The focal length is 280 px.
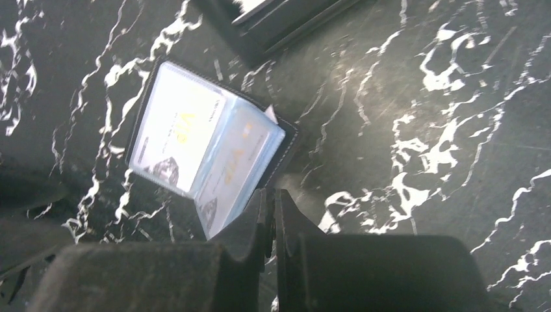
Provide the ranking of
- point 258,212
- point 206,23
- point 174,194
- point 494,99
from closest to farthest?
point 258,212 → point 494,99 → point 206,23 → point 174,194

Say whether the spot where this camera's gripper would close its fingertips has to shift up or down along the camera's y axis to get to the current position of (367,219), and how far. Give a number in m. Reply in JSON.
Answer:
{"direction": "down", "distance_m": 0.027}

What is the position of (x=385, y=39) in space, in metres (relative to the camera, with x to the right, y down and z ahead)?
(0.075, -0.082, 0.191)

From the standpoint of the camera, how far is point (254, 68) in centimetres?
21.3

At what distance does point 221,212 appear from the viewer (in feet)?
0.627

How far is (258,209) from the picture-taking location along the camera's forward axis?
0.110 metres

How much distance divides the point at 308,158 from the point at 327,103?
43 millimetres

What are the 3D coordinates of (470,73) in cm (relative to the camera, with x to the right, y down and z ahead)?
(12.9, -5.6, 18.4)

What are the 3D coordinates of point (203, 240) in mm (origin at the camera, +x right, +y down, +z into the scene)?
(-64, 72, 250)

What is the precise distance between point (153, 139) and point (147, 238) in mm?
100

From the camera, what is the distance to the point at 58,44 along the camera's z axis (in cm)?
24.6

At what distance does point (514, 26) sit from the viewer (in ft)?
0.573

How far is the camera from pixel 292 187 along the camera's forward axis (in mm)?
223

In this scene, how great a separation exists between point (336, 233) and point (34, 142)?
0.297 m

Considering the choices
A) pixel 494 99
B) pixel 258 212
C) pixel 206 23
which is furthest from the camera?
pixel 206 23

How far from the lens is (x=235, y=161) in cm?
18.9

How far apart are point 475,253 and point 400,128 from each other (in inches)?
4.25

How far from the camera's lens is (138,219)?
26.2 centimetres

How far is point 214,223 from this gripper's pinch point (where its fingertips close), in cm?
6.6

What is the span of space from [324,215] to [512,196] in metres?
0.130

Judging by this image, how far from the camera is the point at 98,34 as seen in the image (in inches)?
9.28

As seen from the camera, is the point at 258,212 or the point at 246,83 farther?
the point at 246,83

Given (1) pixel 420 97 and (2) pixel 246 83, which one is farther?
(2) pixel 246 83

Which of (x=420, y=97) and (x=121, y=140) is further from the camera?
(x=121, y=140)

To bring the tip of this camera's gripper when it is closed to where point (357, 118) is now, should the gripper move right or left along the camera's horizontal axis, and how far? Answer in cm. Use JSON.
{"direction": "right", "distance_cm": 6.1}

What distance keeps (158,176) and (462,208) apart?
23.6 centimetres

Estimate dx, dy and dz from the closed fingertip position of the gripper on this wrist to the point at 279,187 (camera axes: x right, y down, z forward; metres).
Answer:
(0.004, 0.004, 0.076)
